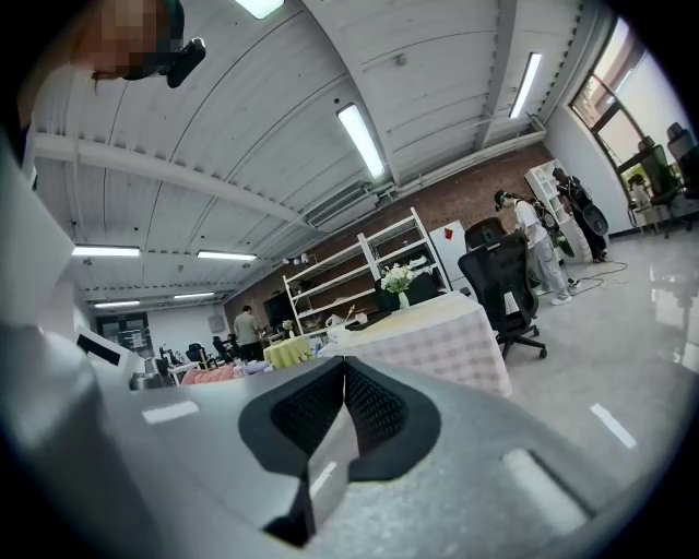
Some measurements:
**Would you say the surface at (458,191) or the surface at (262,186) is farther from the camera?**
The surface at (458,191)

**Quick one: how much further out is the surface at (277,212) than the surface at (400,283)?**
~4.5 ft

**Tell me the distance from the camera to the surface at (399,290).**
~3.7 ft

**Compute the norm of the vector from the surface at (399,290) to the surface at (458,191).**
~9.5 ft

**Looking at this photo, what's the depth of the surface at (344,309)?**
~11.6 ft

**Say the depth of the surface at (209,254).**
~7.7 ft

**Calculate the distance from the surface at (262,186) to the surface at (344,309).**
~9.0 ft

